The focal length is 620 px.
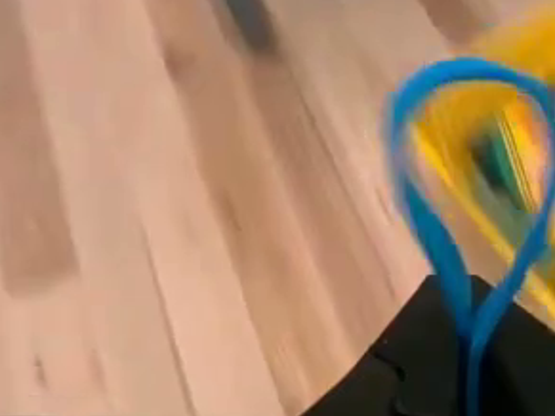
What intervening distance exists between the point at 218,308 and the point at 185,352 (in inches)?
1.14

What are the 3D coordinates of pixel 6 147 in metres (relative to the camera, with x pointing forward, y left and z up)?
(0.453, 0.177, 0.041)

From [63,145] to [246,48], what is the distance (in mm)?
136

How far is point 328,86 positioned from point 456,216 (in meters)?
0.12

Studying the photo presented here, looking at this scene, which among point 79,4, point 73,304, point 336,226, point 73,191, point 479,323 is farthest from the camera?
point 79,4

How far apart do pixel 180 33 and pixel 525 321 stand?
409mm

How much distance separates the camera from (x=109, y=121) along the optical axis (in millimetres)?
438

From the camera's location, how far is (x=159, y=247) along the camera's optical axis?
0.39 m

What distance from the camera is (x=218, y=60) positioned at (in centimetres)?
43.3

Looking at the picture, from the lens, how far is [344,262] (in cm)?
35.1

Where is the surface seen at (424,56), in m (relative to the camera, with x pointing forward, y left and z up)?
(0.388, -0.095, 0.098)

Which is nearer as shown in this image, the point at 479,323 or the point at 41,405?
the point at 479,323

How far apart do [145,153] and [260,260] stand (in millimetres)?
112

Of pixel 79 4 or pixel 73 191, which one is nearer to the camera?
pixel 73 191

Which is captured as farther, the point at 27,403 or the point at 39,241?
the point at 39,241

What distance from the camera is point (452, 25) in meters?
0.39

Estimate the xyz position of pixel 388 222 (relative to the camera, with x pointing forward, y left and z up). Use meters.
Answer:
(0.352, -0.064, -0.008)

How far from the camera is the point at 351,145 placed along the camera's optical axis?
14.88 inches

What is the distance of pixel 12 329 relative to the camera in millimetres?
396

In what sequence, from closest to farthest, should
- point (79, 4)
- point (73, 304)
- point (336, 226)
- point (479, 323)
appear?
point (479, 323), point (336, 226), point (73, 304), point (79, 4)

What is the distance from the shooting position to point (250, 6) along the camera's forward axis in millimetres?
442

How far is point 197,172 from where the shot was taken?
1.319ft

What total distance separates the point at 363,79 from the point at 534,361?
1.128ft
